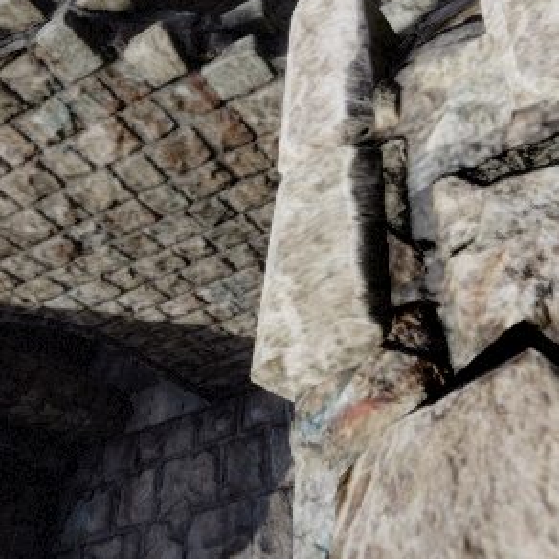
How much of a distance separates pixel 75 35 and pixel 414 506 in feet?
15.4

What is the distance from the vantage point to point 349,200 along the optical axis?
1158 millimetres

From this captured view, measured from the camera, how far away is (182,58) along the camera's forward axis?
474 cm

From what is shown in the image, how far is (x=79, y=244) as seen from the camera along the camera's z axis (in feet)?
22.5

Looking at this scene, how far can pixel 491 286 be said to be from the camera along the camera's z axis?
0.96m

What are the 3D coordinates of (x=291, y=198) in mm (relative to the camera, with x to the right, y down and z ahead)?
(28, -172, 1250)

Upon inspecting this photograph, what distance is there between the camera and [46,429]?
11.0m

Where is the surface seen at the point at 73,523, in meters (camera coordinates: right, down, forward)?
(-3.17, 3.69, 11.23)

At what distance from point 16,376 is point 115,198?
4.61 m

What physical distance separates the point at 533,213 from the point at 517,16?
0.48 metres

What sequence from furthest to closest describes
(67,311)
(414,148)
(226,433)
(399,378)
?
(226,433) → (67,311) → (414,148) → (399,378)

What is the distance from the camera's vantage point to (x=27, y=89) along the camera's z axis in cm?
517

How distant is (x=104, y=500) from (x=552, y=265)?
11101 mm

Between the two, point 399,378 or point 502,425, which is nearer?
point 502,425

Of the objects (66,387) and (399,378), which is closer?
(399,378)

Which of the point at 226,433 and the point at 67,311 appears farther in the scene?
the point at 226,433

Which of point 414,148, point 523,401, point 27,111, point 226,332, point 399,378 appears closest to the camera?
point 523,401

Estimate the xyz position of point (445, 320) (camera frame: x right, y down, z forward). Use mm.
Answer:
(266, 60, 981)

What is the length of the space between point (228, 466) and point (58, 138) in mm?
5945

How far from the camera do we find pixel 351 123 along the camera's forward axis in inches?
50.8

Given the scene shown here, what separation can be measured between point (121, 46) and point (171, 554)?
297 inches

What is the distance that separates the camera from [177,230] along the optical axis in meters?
6.71

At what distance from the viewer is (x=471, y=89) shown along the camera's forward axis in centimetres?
117
